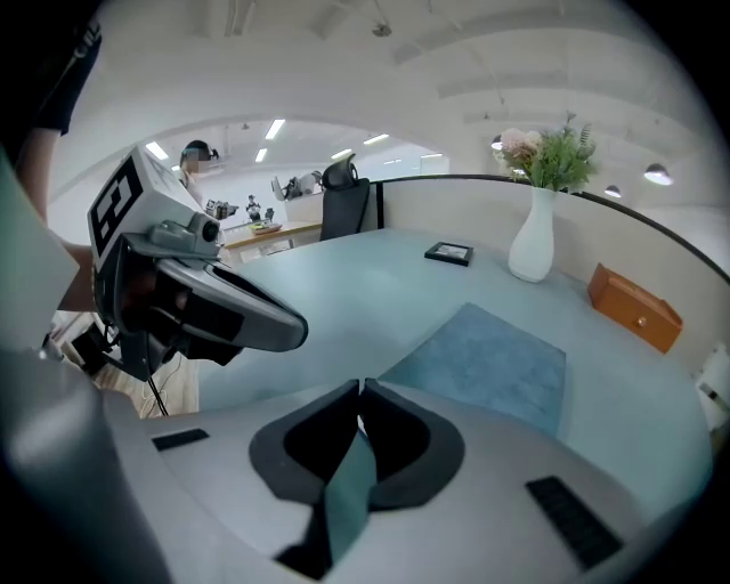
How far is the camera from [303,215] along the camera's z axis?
1.60 meters

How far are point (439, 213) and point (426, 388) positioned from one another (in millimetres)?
704

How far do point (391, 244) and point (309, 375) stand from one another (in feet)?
1.62

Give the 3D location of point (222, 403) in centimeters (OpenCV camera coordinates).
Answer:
(-14.0, 10.6, 12.6)

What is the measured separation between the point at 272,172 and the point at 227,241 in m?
4.84

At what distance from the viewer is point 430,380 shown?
0.13m

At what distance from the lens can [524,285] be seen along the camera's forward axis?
0.946ft

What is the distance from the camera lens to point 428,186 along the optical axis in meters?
0.62

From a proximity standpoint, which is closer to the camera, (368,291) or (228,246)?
(368,291)

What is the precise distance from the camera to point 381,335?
0.20 meters

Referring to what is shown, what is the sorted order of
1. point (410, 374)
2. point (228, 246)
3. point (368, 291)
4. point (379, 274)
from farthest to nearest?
point (228, 246) > point (379, 274) > point (368, 291) > point (410, 374)

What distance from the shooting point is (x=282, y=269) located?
0.42 meters

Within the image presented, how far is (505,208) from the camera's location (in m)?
0.44

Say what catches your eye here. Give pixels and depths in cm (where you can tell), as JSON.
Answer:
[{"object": "orange box", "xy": [635, 306]}, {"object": "book", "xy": [491, 364], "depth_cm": 13.8}]

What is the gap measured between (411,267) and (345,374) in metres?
0.29

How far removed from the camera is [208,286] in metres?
0.07

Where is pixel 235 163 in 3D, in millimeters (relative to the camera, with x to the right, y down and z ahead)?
(-3730, -3850, 3576)
